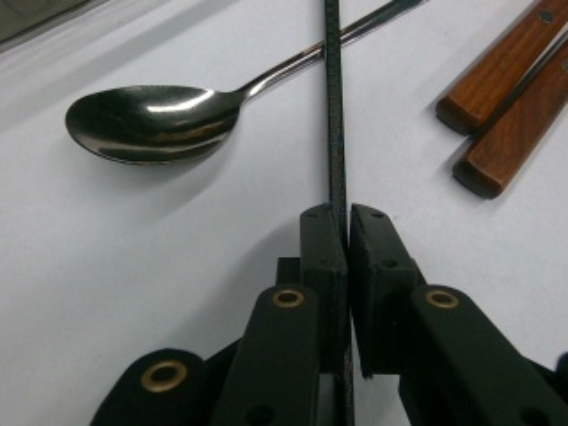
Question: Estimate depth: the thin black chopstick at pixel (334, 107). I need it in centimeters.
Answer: Approximately 13.0 centimeters.

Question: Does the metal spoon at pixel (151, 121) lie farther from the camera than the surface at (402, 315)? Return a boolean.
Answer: True

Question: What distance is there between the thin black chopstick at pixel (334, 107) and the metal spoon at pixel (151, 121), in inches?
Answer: Approximately 2.3 inches.

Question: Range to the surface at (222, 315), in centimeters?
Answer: Approximately 10.6 centimeters.

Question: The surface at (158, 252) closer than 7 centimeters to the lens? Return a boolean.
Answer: False

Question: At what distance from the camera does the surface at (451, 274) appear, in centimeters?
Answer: Approximately 11.0 centimeters.

